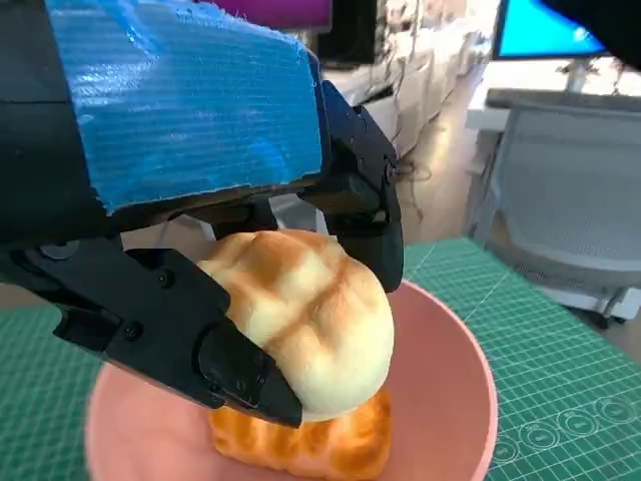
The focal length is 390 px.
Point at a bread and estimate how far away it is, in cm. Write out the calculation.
Location: (346, 446)
Opposite edges: (220, 453), (390, 432)
Apparent size = √((390 − 220)² + (453 − 432)²) = 171 px
Physical size ≈ 9.7 cm
Distance = focal length × physical size / apparent size = 390 × 9.7 / 171 = 22.1 cm
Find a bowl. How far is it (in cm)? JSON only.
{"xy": [145, 435], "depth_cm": 19.3}
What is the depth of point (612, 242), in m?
0.880
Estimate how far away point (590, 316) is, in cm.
132.2
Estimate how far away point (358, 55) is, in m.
1.413
